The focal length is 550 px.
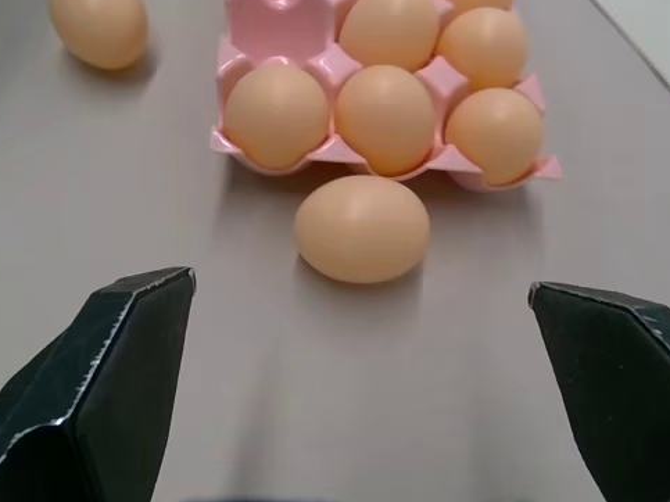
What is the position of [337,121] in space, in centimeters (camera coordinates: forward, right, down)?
(20.7, 0.1, -4.9)

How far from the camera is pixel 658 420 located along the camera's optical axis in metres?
0.07

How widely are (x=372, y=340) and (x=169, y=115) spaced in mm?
130

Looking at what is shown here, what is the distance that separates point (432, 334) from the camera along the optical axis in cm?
19.7

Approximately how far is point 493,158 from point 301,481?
0.13m

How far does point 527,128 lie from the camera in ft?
0.68

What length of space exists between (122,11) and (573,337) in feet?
0.71

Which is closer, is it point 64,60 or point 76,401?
point 76,401

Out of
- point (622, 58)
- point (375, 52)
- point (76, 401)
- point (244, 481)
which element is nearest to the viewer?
point (76, 401)

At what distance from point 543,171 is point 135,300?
0.19m

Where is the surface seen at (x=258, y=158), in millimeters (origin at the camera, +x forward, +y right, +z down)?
(201, -28, -34)

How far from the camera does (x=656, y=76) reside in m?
0.31

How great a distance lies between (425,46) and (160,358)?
191 mm

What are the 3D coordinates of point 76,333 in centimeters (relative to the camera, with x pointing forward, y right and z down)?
(6.6, -3.1, 1.0)

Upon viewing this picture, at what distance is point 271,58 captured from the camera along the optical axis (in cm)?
24.4

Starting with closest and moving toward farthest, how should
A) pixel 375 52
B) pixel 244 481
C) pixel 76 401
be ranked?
pixel 76 401 < pixel 244 481 < pixel 375 52

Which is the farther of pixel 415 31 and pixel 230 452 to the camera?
pixel 415 31

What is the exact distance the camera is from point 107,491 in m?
0.06

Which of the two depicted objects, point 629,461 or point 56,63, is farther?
point 56,63

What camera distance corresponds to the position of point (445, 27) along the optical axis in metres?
0.25

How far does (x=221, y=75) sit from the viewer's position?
0.696ft

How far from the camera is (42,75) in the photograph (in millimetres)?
235

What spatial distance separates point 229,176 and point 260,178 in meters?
0.01
